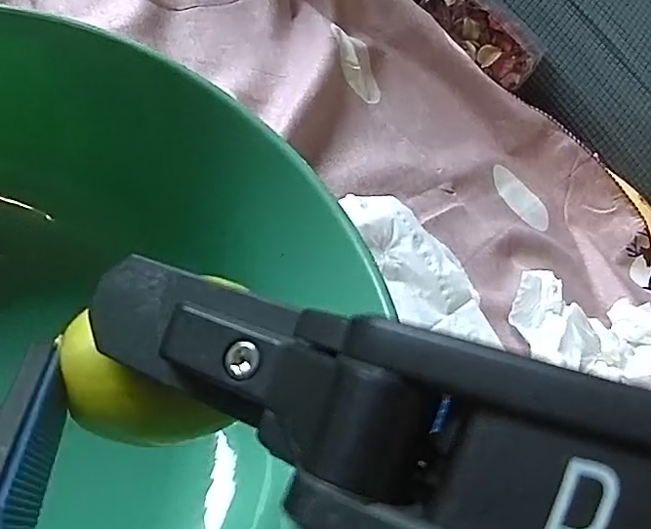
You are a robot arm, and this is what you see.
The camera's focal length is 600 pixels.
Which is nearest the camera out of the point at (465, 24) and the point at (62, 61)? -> The point at (62, 61)
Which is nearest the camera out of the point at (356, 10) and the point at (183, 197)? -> The point at (183, 197)
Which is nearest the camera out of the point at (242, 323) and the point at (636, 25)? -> The point at (242, 323)
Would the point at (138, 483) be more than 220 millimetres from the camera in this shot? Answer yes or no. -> No
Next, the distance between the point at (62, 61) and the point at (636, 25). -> 576 millimetres
